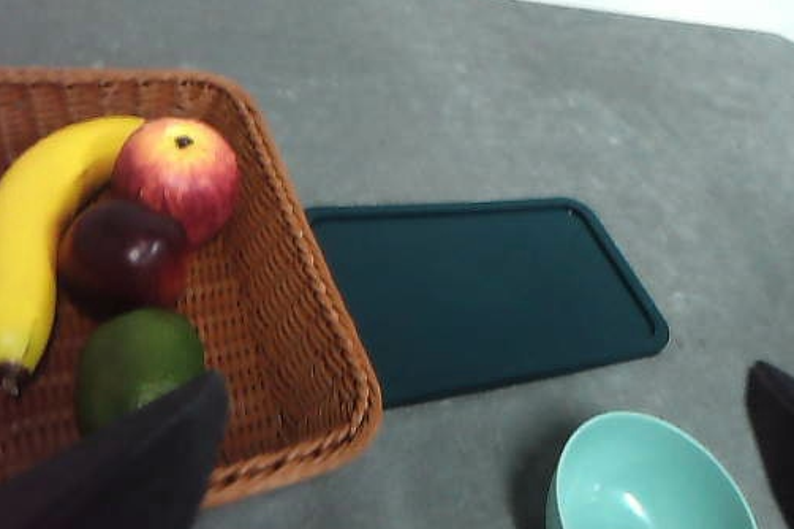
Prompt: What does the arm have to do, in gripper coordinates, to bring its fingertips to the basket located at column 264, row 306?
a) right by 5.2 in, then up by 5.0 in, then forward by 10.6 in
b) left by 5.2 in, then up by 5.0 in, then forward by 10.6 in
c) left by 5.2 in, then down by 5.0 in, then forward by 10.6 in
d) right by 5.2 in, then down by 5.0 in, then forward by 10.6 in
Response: c) left by 5.2 in, then down by 5.0 in, then forward by 10.6 in

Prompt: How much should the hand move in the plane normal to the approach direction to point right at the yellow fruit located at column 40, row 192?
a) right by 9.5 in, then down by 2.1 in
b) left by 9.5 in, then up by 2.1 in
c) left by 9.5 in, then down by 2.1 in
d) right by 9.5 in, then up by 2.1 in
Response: c) left by 9.5 in, then down by 2.1 in

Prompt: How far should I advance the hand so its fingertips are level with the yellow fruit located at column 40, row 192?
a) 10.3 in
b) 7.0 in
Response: a) 10.3 in

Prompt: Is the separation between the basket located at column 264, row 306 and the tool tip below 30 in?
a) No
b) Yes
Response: b) Yes

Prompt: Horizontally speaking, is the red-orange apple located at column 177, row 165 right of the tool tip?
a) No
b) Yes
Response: a) No

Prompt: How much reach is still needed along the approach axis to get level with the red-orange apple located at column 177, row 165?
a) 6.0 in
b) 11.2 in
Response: b) 11.2 in

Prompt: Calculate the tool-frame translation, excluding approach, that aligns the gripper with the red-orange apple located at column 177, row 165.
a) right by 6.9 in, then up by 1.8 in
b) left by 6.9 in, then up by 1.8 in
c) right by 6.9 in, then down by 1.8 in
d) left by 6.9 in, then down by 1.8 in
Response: d) left by 6.9 in, then down by 1.8 in

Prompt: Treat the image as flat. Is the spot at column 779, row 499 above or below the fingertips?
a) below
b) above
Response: a) below

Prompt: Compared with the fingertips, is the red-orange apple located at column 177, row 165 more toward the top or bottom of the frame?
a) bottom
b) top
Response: b) top

